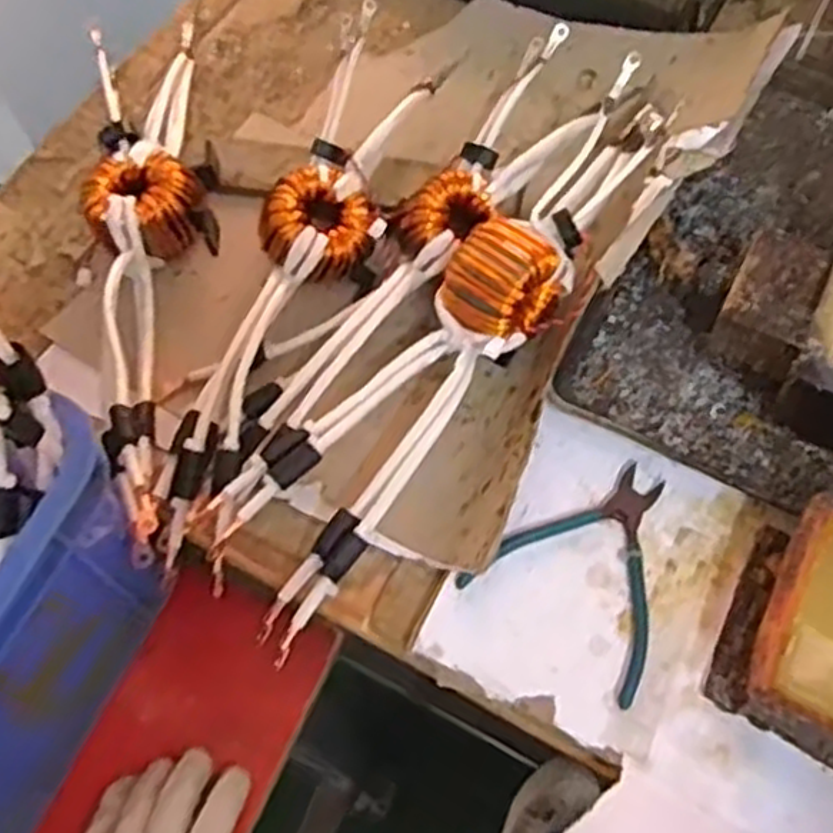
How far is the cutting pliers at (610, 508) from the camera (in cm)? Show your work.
Edges: (498, 544), (635, 697)
Physical span parallel to the image plane ~ 13.2 cm
Span in pixels = sqrt((635 - 498)**2 + (697 - 544)**2) = 205 px
Focal length ~ 910 px
Depth = focal length * physical span / span in pixels = 910 * 13.2 / 205 = 58.6 cm
